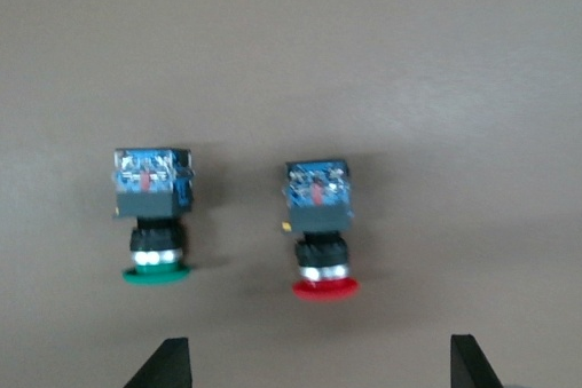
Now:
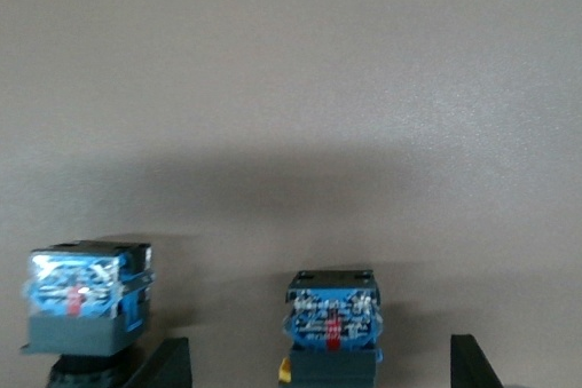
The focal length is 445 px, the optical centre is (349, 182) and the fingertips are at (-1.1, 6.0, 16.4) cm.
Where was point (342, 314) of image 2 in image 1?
[321, 179]
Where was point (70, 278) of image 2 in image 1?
[141, 165]
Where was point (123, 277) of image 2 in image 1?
[175, 166]
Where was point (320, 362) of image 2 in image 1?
[308, 212]
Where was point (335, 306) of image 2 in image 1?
[316, 174]
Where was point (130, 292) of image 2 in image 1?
[180, 177]
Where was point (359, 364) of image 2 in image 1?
[335, 213]
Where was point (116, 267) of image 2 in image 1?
[170, 158]
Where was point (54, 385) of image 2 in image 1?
[135, 237]
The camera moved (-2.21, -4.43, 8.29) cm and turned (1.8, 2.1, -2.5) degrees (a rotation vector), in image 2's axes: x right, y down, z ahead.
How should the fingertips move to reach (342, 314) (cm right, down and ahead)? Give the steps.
In image 1: (321, 179)
Lens distortion: small
With the camera's turn undone = (321, 179) rotated by (-1.8, -2.1, 2.5) degrees = (304, 191)
Disparity in y = 191 − 314 = -123 px
Pixels from centre = 191 − 182 = 9 px
Depth = (focal length × move down − pixels from centre × move ahead) ÷ disparity = (445 × (-4.43) − 9 × 8.29) ÷ (-123) = (-1971.35 − 74.61) ÷ (-123) = -2045.96 ÷ (-123) = 16.6 cm
Right of the camera = (x − centre x) × depth ÷ focal length = (342 − 349) × 16.6 ÷ 445 = -0.3 cm
Down from the camera = (y − centre y) × depth ÷ focal length = (314 − 182) × 16.6 ÷ 445 = 4.9 cm
Offset = (right, down, depth) − fingertips = (-0.3, 4.9, 16.6) − (-1.1, 6.0, 16.4) = (0.8, -1.1, 0.2) cm
Would closing now pinch that exact spot? yes
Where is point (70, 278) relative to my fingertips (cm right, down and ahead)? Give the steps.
In image 1: (141, 165)
Lens distortion: small
With the camera's turn undone = (141, 165) rotated by (-1.8, -2.1, 2.5) degrees = (122, 169)
Disparity in y = 169 − 278 = -109 px
Pixels from centre = 169 − 182 = -13 px
Depth = (focal length × move down − pixels from centre × move ahead) ÷ disparity = (445 × (-4.43) − (-13) × 8.29) ÷ (-109) = (-1971.35 − (-107.77)) ÷ (-109) = -1863.58 ÷ (-109) = 17.1 cm
Right of the camera ≈ -10.9 cm
Down from the camera ≈ 3.7 cm
Offset = (right, down, depth) − fingertips = (-10.9, 3.7, 17.1) − (-1.1, 6.0, 16.4) = (-9.8, -2.3, 0.7) cm
Would closing now pinch that exact spot? no
